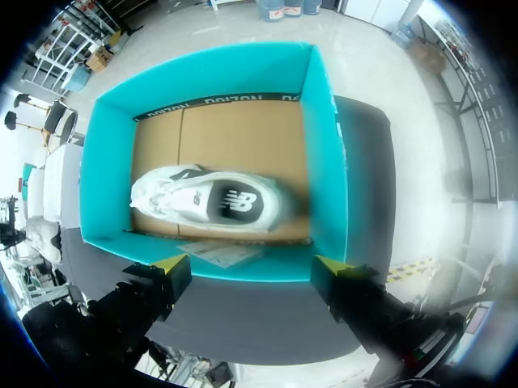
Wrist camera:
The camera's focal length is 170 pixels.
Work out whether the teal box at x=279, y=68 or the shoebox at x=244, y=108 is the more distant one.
shoebox
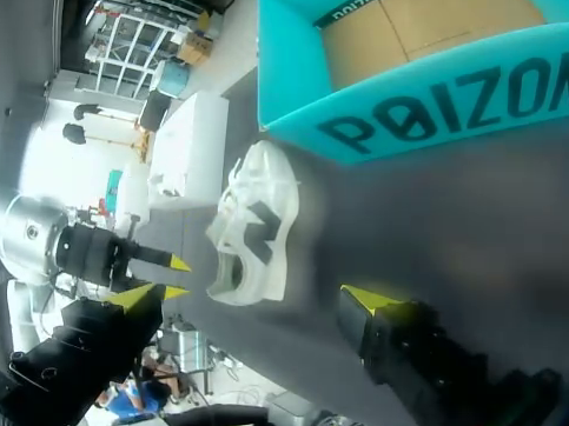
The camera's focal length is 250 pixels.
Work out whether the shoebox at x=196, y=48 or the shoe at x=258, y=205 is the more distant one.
shoebox
